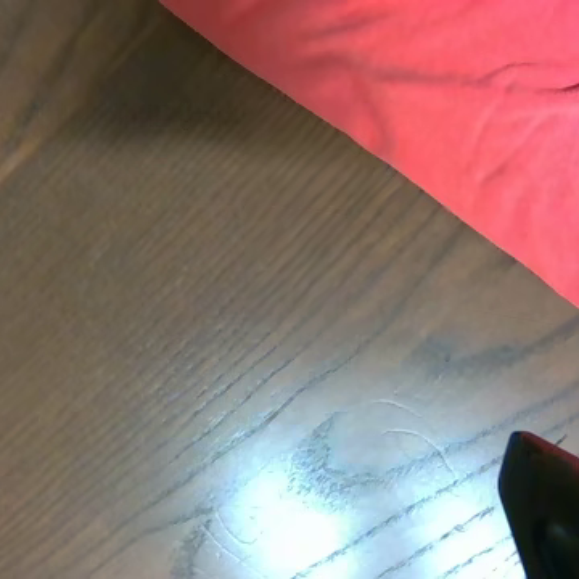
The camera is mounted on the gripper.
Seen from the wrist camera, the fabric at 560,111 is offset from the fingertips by 130 millimeters right.
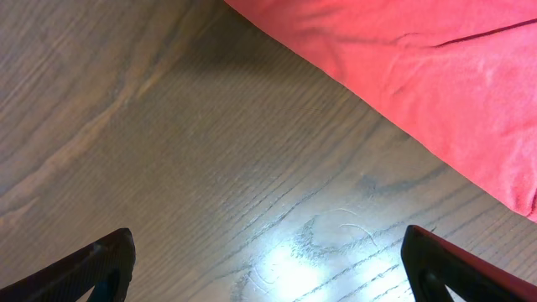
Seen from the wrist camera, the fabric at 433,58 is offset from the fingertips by 130 millimeters right.
